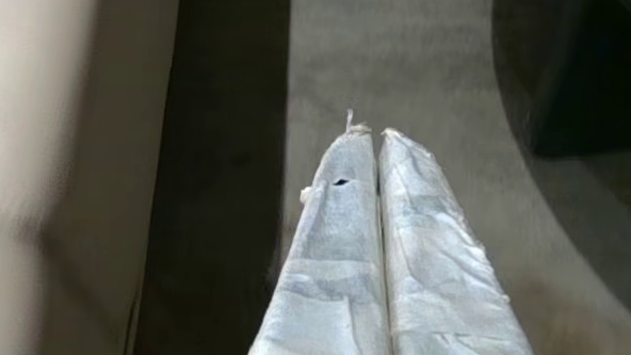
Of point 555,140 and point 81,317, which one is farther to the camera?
point 555,140

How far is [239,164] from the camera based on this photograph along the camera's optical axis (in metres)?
0.814

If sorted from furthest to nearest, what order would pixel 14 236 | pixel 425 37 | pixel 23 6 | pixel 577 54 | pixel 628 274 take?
pixel 425 37
pixel 628 274
pixel 577 54
pixel 23 6
pixel 14 236

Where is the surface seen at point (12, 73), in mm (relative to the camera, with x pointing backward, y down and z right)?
(-343, -52, -152)

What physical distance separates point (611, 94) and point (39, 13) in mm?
585

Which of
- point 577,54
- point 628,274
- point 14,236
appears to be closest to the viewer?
point 14,236

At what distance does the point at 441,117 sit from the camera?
0.862m

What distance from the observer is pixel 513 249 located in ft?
2.548

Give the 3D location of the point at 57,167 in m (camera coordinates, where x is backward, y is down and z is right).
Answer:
(-0.338, -0.005, -0.127)

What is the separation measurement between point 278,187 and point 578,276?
34.9cm

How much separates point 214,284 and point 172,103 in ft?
0.790

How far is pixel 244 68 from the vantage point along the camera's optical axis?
0.885 metres

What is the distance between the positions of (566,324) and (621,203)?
0.176 meters

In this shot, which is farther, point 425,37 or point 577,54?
point 425,37

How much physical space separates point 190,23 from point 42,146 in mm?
609

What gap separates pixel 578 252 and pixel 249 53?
467 mm

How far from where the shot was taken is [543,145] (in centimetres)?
81.9

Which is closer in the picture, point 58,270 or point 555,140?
point 58,270

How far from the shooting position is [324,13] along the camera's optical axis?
3.080 feet

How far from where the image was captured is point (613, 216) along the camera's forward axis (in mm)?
803

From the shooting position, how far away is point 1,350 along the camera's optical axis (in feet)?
0.931

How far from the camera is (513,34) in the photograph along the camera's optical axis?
3.092ft

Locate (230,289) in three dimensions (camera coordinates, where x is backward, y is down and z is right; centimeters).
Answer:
(-73.8, 12.0, -9.2)
